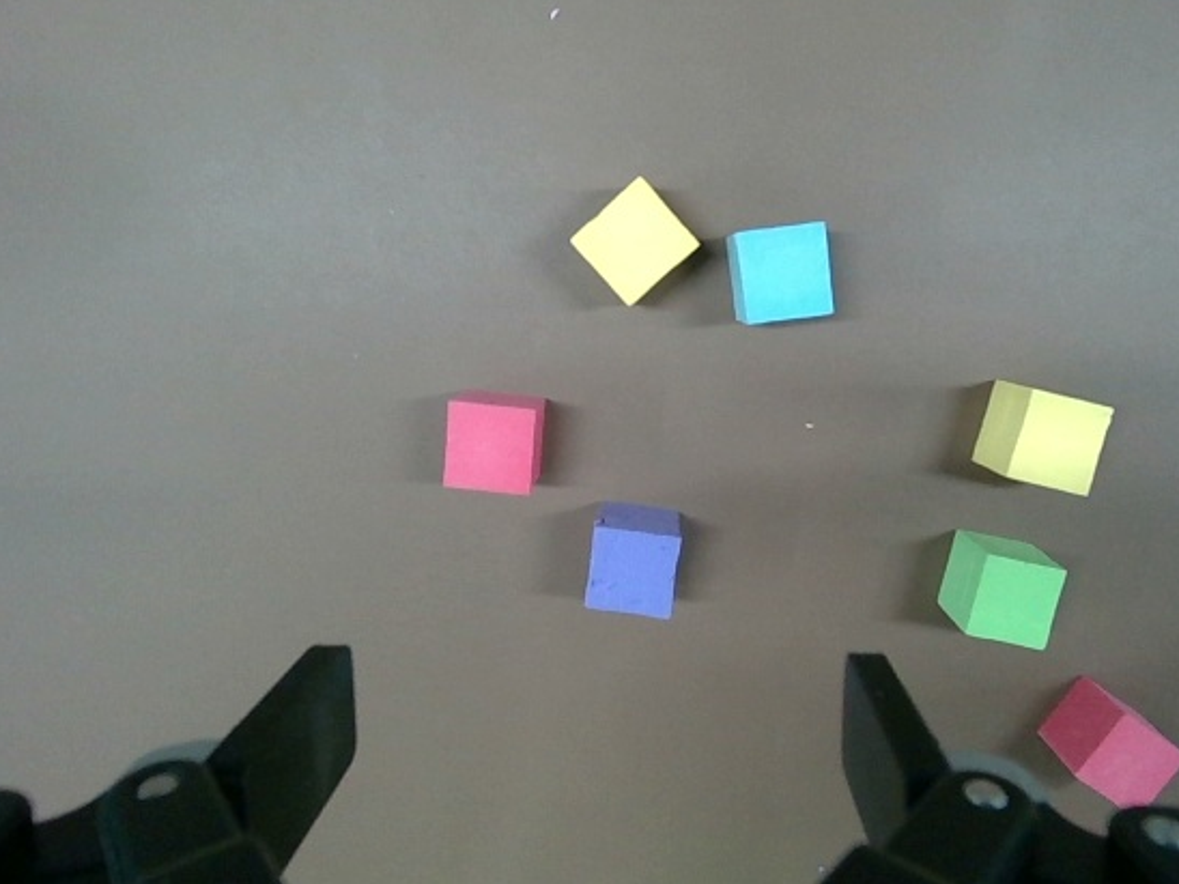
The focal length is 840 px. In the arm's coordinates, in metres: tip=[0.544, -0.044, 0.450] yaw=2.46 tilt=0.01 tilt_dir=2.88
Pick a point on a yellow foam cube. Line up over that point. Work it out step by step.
Yellow foam cube: at (637, 241)
Going straight down, the gripper lands at: (632, 414)
Error right in the image: about 0.007 m
Error up in the image: about 0.122 m
Image right, in the arm's axes = (cos(yaw), sin(yaw)) = (cos(2.46), sin(2.46)) = (-0.777, 0.630)
Image up, in the arm's axes = (-sin(yaw), cos(yaw)) = (-0.630, -0.777)
Move = error right * image right + error up * image up = 0.007 * (-0.777, 0.630) + 0.122 * (-0.630, -0.777) = (-0.082, -0.090) m
Target = tip + move = (0.544, -0.044) + (-0.082, -0.090) = (0.462, -0.134) m
Distance to move = sqrt((-0.082)^2 + (-0.090)^2) = 0.122 m
Lined up already (within 0.02 m)? 0.122 >= 0.02, so no
